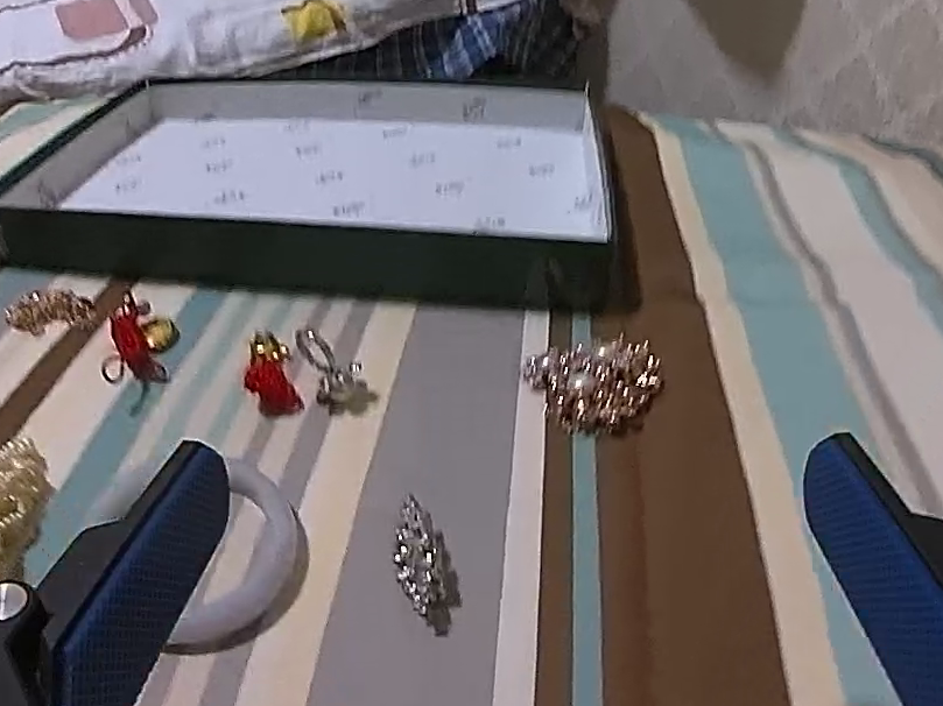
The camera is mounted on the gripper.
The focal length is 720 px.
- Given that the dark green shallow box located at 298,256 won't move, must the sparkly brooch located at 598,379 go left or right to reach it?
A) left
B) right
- A
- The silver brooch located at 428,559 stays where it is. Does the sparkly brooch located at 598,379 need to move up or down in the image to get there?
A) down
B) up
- A
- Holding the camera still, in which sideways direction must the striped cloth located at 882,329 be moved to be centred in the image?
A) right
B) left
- B
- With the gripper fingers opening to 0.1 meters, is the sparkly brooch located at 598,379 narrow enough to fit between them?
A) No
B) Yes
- B
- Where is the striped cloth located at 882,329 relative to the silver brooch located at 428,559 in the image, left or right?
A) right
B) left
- A
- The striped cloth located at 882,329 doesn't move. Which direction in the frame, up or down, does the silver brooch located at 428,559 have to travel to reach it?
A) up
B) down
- A
